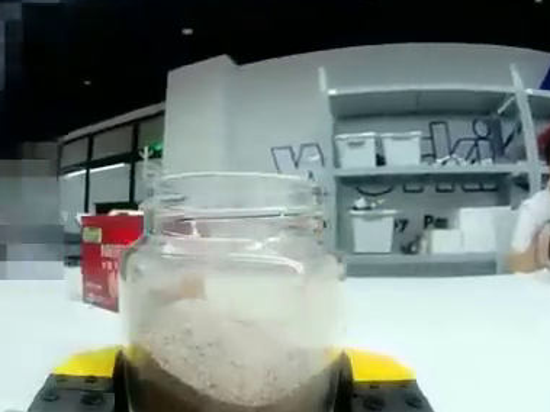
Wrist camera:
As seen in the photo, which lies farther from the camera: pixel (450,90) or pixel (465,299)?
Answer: pixel (450,90)
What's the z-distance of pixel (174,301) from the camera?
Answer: 0.07 m
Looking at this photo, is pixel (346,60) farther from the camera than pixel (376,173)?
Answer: yes
